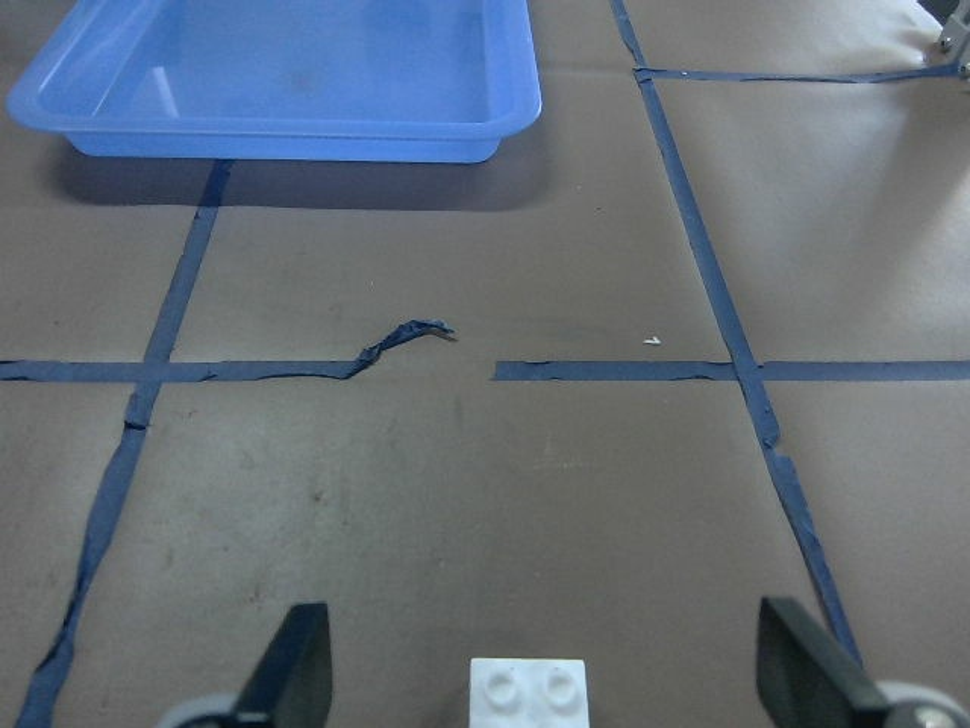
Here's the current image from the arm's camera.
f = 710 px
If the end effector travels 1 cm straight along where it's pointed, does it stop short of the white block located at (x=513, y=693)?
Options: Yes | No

Yes

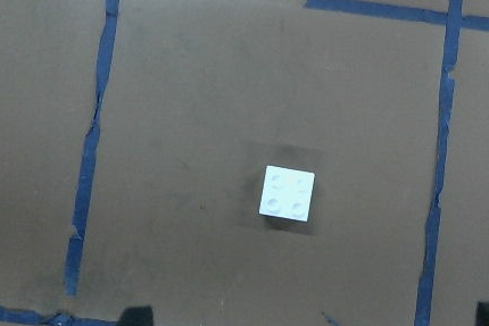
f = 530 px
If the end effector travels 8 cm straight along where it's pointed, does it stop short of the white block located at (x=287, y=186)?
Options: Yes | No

Yes

